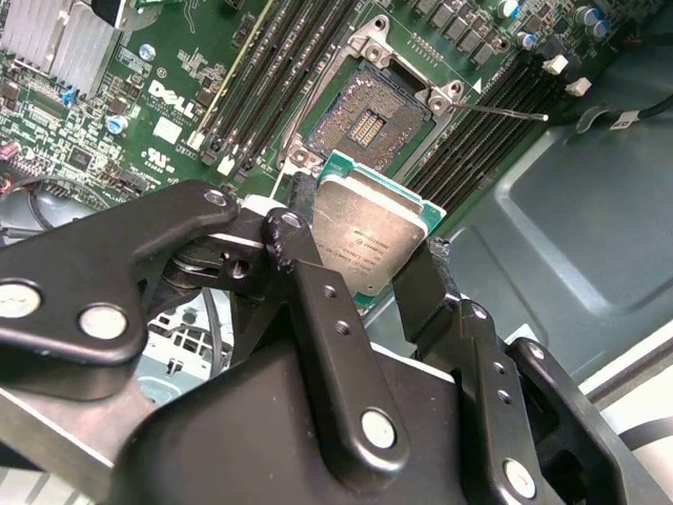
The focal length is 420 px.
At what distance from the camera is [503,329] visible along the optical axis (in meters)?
0.208

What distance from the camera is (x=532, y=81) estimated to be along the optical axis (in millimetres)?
236

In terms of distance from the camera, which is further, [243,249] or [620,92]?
[620,92]

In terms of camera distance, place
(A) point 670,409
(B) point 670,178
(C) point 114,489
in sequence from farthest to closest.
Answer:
(A) point 670,409
(B) point 670,178
(C) point 114,489

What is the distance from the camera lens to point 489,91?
0.238 m

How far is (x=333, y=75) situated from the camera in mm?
228

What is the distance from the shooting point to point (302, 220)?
116mm

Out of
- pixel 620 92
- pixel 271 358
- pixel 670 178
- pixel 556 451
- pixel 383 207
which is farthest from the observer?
pixel 620 92

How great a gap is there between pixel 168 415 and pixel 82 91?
0.226 m

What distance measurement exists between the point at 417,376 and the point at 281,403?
0.035 meters

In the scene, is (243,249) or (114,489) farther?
(243,249)

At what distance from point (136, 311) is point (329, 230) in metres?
0.085

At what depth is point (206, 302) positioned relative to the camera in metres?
0.261

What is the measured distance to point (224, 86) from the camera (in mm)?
228

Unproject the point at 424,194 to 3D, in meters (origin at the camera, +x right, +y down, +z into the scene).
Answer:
(0.058, -0.036, 0.269)

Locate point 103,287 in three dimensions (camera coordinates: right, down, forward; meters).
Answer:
(-0.038, 0.006, 0.068)

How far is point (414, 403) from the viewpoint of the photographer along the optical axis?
82mm

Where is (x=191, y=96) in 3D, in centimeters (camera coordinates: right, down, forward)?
(-8.0, -8.6, 23.2)

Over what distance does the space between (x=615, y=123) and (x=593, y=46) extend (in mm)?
50

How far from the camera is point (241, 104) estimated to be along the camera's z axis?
232 millimetres

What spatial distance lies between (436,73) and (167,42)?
146 millimetres

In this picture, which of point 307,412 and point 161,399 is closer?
point 307,412

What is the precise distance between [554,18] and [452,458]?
0.237 m
